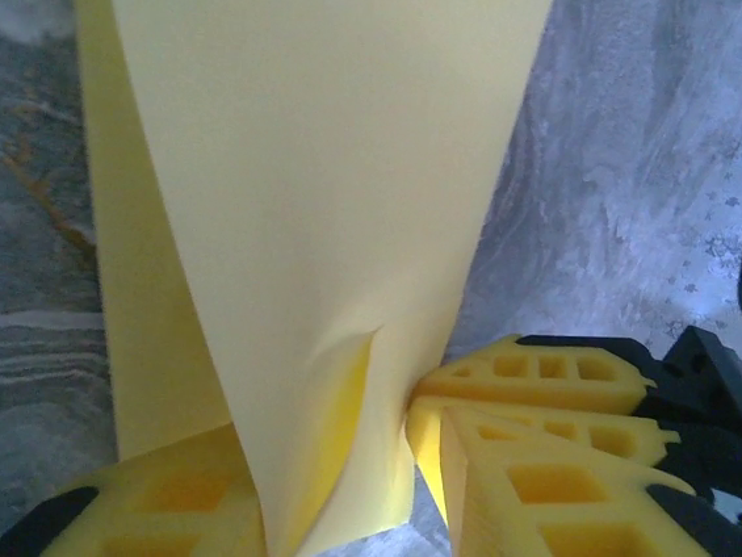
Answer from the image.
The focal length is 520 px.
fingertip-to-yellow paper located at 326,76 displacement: 0.7 centimetres left / 6.1 centimetres up / 1.1 centimetres forward
